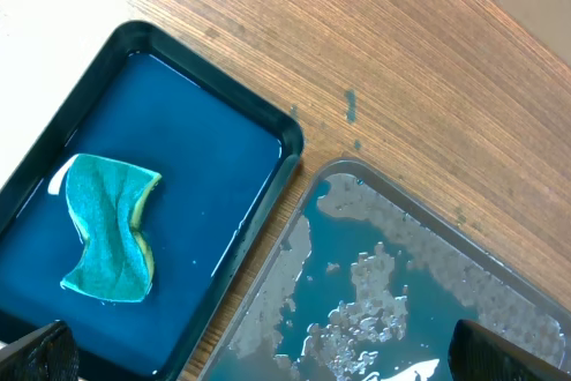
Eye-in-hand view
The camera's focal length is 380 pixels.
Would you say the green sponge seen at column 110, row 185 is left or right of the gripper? Left.
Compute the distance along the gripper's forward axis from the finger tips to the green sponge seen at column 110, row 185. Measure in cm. Around 20.5 cm.
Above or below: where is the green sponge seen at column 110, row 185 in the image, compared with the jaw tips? Above.
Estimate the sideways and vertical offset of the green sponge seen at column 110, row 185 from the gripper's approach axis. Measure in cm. Left: 12.3 cm; down: 4.3 cm.
